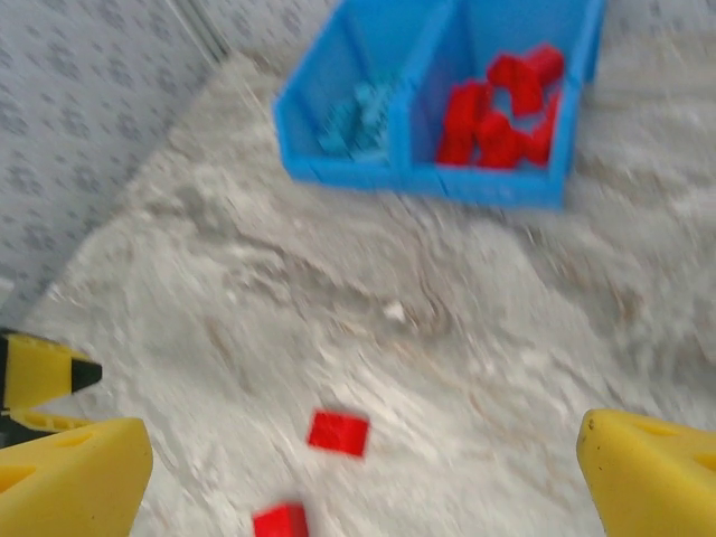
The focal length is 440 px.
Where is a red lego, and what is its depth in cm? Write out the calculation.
Position in the image: (337, 431)
Edges: (312, 426), (366, 438)
Apparent size = √((366 - 312)² + (438 - 426)²) = 55 px
True size ≈ 4.7 cm
Distance from the camera = focal length × true size / apparent size = 440 × 4.7 / 55 = 37.6 cm
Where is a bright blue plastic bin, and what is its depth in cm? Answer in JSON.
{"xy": [436, 44], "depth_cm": 43.9}
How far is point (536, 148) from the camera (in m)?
0.433
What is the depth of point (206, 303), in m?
0.518
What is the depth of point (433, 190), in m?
0.444
